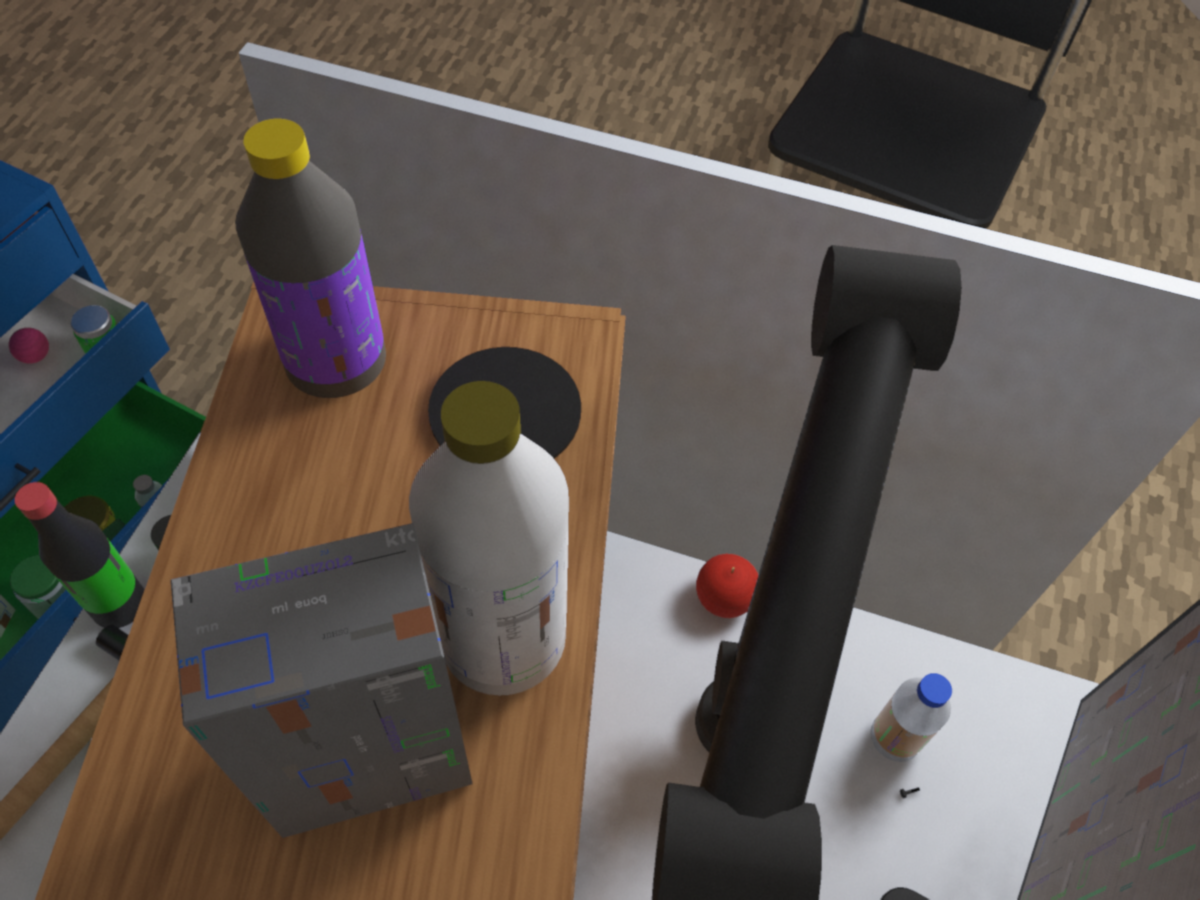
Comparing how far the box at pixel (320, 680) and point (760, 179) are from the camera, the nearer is the box at pixel (320, 680).
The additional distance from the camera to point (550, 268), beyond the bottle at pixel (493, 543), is 33.4 inches.
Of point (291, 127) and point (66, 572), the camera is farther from point (66, 572).
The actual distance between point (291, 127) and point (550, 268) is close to 29.6 inches.
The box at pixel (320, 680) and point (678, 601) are 32.7 inches apart.
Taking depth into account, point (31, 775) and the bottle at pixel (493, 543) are 33.1 inches apart.
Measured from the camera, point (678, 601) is 47.0 inches away.
